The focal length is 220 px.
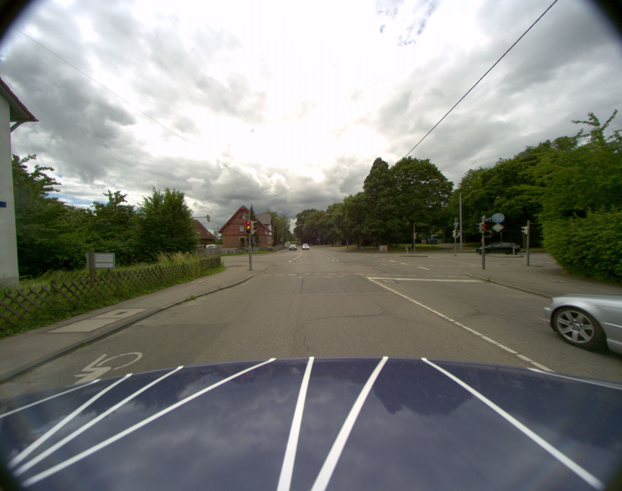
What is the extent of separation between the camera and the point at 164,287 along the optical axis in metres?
8.43

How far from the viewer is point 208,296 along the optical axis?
7.55 metres

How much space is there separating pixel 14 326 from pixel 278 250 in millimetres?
46060

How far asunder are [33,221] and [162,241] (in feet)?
22.7

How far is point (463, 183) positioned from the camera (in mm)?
47910

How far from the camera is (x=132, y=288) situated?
275 inches

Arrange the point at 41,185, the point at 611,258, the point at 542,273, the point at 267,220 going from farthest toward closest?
1. the point at 267,220
2. the point at 41,185
3. the point at 542,273
4. the point at 611,258

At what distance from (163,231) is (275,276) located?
12.4 m

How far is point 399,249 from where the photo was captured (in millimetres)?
38369

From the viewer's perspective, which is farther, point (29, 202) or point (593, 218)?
point (29, 202)

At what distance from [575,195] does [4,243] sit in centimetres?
2504

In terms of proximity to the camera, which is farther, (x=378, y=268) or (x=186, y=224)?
(x=186, y=224)

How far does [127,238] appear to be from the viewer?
19661mm

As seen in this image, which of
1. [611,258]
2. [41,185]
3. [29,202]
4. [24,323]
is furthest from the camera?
[41,185]

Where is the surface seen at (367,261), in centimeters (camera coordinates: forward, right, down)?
(1866, 468, 114)

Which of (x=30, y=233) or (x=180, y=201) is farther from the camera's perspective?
(x=180, y=201)

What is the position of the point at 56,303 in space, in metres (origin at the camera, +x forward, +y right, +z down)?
(4.89, -5.71, 1.25)

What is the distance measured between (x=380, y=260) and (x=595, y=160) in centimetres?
1284

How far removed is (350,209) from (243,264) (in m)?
28.4

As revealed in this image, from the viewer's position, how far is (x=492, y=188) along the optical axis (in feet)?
106

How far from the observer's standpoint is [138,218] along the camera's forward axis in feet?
57.9

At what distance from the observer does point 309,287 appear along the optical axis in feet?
28.6

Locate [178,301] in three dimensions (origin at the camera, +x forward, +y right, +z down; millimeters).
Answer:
(6800, -4166, 1667)
